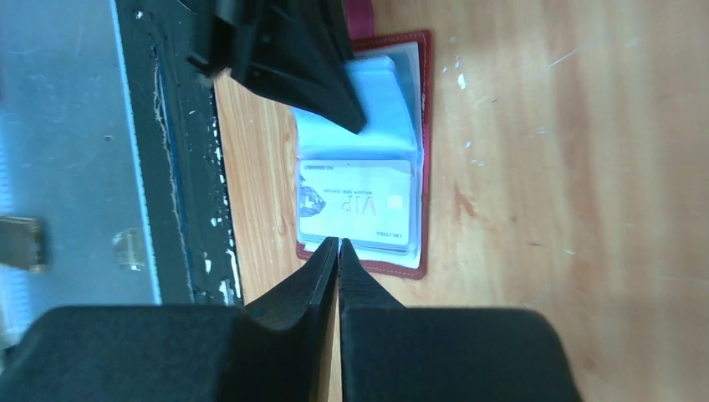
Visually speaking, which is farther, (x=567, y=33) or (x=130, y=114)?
(x=130, y=114)

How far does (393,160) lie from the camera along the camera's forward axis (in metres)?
0.231

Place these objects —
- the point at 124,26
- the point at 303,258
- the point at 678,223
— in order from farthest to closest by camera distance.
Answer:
the point at 124,26
the point at 303,258
the point at 678,223

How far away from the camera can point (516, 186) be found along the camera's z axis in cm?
20.7

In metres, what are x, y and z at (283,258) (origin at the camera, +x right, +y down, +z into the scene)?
(-0.055, 0.049, 0.296)

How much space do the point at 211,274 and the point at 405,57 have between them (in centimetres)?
26.0

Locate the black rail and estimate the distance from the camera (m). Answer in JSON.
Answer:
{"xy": [175, 167], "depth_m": 0.349}

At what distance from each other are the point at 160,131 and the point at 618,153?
370mm

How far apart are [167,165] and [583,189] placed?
34.7cm

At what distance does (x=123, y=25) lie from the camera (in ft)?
1.205

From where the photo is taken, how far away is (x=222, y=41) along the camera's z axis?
0.632 feet

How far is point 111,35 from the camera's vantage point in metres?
0.381

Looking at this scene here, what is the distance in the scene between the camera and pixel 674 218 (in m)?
0.174

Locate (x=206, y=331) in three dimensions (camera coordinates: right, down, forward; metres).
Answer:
(-0.013, 0.012, 0.032)

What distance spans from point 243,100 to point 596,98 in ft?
0.816

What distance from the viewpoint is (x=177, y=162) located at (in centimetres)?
34.9

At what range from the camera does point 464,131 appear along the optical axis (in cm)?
21.8

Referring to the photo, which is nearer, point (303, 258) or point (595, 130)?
point (595, 130)
